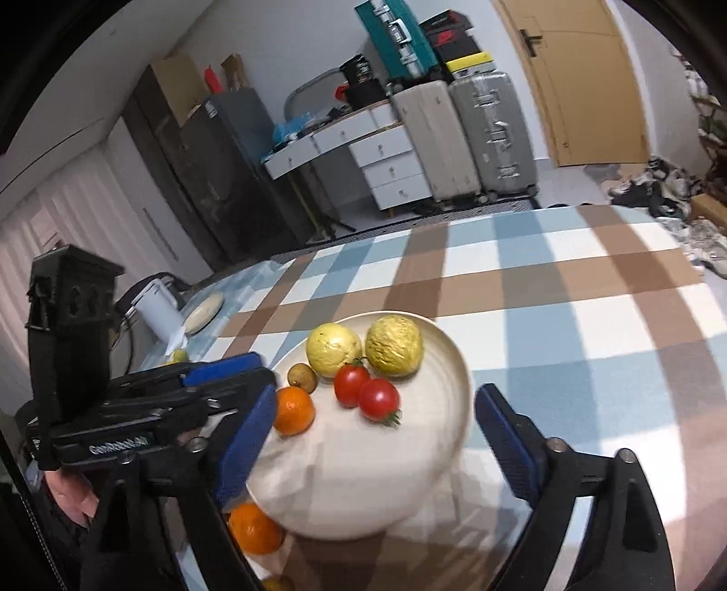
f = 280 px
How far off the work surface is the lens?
180 mm

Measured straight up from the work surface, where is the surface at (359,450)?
0 mm

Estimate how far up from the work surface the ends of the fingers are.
78 mm

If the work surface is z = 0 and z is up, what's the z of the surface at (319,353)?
42 mm

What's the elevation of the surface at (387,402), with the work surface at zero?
25 mm

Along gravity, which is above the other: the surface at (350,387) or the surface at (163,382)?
the surface at (163,382)

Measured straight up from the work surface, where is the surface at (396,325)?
48 mm

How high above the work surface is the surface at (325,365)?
34 mm

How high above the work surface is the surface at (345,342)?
40 mm

